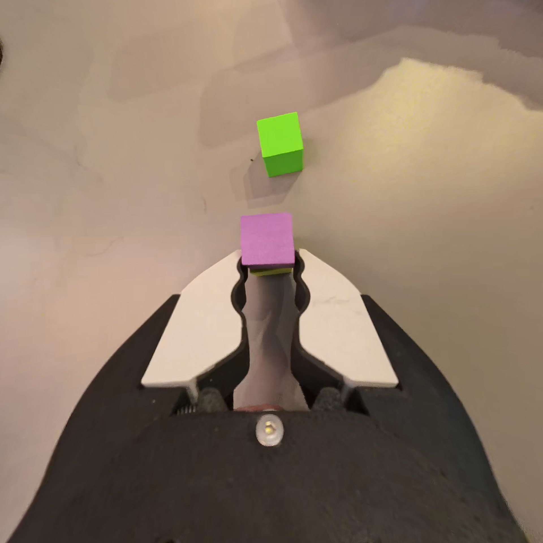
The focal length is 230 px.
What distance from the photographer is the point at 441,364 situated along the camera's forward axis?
14.3cm

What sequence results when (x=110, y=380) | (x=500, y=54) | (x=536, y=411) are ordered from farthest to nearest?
(x=500, y=54)
(x=536, y=411)
(x=110, y=380)

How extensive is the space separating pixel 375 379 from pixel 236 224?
13.2 cm

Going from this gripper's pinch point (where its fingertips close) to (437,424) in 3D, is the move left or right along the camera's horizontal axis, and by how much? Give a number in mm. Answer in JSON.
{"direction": "right", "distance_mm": 39}

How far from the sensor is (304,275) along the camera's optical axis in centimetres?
10.3

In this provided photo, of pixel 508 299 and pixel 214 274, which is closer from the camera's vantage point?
pixel 214 274

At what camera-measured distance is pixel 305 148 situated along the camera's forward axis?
0.164 m

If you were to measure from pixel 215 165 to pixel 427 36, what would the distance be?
6.96 inches

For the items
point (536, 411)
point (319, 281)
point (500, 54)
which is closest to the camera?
point (319, 281)

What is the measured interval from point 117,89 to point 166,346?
0.736 feet

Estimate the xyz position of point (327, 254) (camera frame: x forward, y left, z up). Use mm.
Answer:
(156, -39, 12)

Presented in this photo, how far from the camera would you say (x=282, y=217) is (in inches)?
4.33

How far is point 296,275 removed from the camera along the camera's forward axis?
0.121 metres

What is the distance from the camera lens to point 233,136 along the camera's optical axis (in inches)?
6.72

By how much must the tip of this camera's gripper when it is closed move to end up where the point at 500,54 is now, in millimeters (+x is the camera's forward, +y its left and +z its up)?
(13, -157, 138)

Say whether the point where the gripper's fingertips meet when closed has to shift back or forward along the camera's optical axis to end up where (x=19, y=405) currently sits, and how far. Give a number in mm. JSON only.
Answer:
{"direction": "forward", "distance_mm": 25}

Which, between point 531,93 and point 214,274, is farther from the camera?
point 531,93

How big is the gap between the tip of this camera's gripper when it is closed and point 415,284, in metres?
0.096

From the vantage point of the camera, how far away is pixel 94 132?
7.20 inches

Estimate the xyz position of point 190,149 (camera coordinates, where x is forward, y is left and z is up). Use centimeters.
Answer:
(17.3, 6.1, 9.3)

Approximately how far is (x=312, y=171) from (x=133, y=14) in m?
0.204

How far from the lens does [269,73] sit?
17.2cm

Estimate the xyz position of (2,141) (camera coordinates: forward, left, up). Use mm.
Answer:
(191, 225, 108)

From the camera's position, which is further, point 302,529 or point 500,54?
point 500,54

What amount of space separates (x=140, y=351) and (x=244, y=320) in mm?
33

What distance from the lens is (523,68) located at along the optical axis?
0.154 metres

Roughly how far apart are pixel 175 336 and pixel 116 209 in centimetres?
15.0
